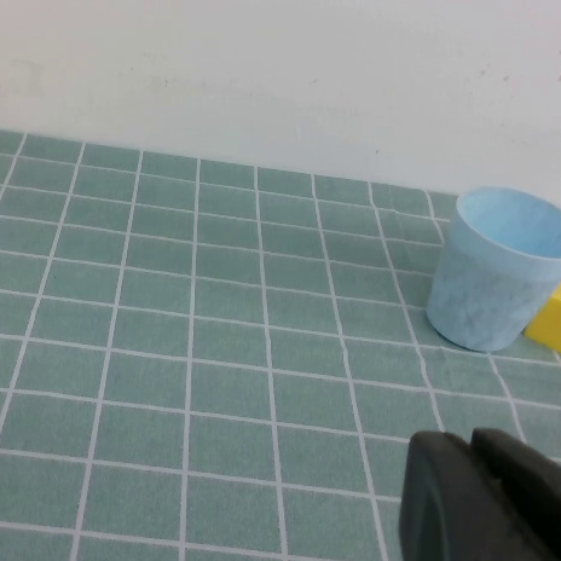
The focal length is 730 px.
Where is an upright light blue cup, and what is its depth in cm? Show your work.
Location: (495, 285)
Edge pixels: (479, 349), (525, 194)
Size in pixels = √((525 - 479)² + (349 - 194)²) = 162 px
Actual size ≈ 10.9 cm
Depth = focal length · actual size / size in pixels = 730 · 10.9 / 162 = 49.1 cm
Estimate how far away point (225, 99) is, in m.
0.626
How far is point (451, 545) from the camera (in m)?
0.083
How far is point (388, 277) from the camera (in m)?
0.554
